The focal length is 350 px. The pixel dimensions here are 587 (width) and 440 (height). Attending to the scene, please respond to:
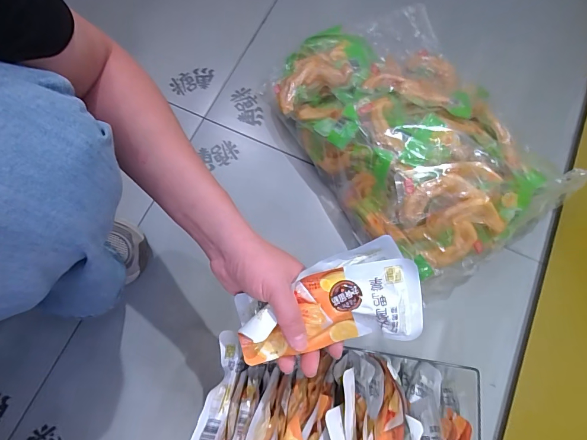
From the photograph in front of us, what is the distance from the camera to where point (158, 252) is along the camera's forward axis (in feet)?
1.863

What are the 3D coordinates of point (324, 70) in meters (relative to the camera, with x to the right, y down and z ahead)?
(0.050, -0.244, 0.573)

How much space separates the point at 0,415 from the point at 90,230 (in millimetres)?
500

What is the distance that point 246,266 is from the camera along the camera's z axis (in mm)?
306

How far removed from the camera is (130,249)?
1.684 feet

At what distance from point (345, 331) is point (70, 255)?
0.223 meters

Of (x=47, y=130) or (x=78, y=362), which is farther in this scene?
(x=78, y=362)

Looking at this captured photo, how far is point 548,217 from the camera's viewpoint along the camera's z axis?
0.577m

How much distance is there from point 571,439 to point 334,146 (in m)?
0.577

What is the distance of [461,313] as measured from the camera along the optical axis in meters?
0.553

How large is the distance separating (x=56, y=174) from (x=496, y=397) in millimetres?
606

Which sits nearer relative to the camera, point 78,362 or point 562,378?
point 78,362

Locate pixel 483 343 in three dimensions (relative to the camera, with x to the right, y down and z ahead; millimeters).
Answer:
(291, 188, 537)

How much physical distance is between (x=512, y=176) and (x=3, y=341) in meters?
0.777

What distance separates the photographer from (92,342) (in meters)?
0.516

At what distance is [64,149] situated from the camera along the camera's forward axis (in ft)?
0.562

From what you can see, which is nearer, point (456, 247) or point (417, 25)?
point (456, 247)

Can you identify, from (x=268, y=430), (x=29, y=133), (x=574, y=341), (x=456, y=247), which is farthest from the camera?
(x=574, y=341)

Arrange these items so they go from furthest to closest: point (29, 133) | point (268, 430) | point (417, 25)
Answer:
1. point (417, 25)
2. point (268, 430)
3. point (29, 133)

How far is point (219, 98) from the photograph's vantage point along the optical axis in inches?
25.78

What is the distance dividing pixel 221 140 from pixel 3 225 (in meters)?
0.491

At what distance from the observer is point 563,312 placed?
1.894 ft

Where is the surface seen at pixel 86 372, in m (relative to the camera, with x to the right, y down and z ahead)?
(-0.300, 0.221, 0.508)
